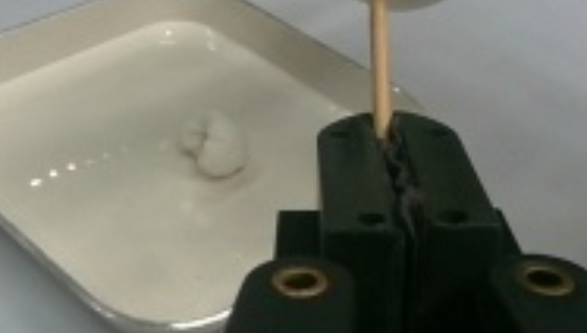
pixel (397,73) depth estimate	31.9 centimetres
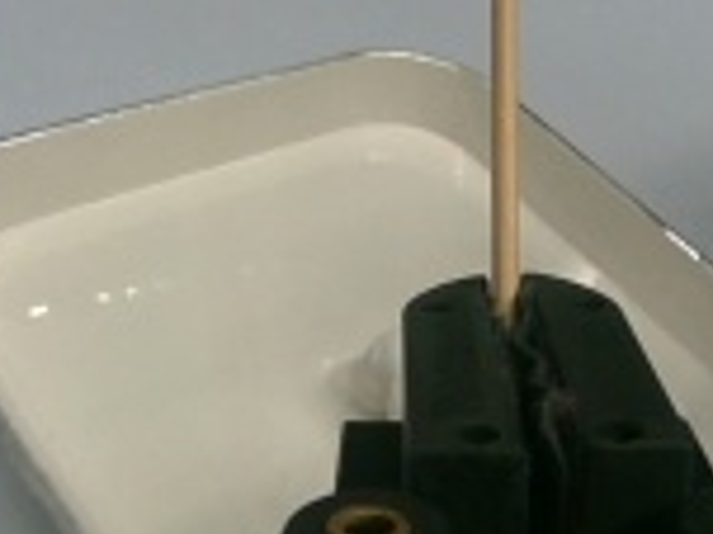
pixel (658,531) depth estimate	7.2 centimetres
